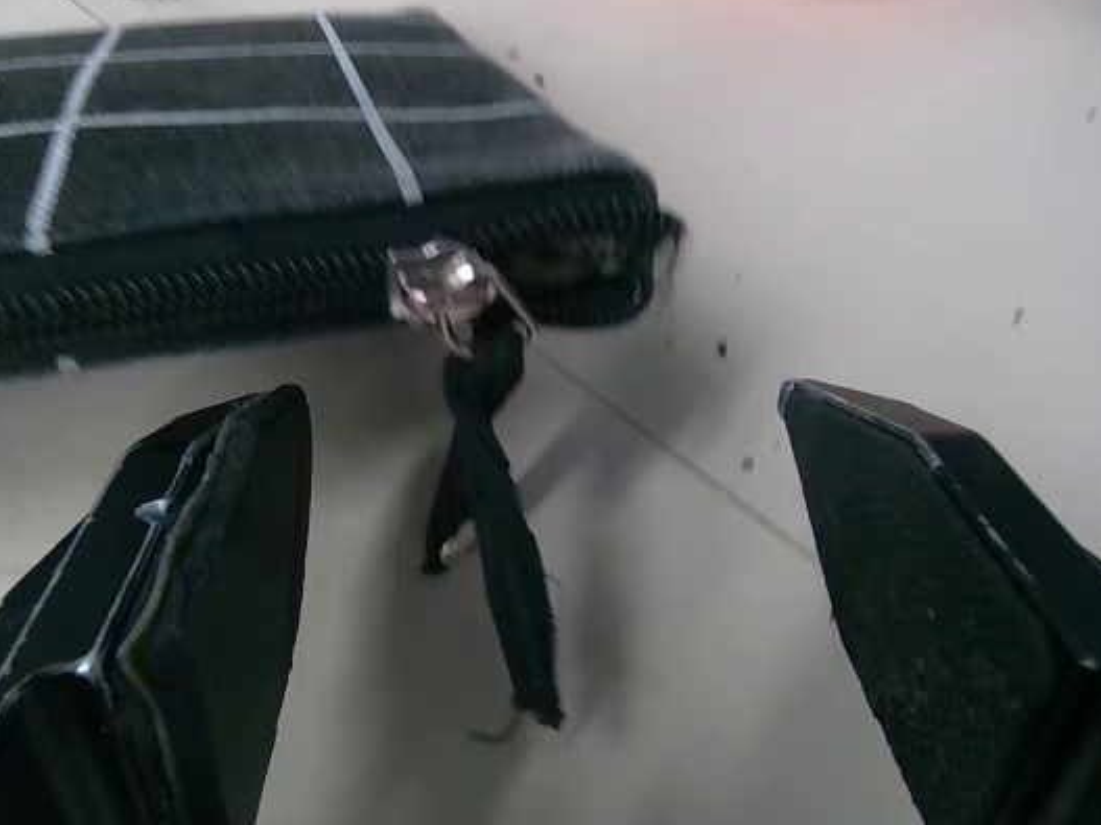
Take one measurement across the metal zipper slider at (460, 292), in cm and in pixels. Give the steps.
Physical size: about 1.1 cm
Endpoints: (435, 333), (482, 257)
Apparent size = sqrt((482 - 435)^2 + (333 - 257)^2) = 89 px
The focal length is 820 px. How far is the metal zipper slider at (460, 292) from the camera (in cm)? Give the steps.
Distance from the camera = focal length * physical size / apparent size = 820 * 1.1 / 89 = 10.1 cm
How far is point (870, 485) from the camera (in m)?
0.080
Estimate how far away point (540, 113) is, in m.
0.129
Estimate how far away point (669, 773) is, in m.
0.116
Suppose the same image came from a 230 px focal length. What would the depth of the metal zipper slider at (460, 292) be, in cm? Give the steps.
Distance from the camera = focal length * physical size / apparent size = 230 * 1.1 / 89 = 2.8 cm
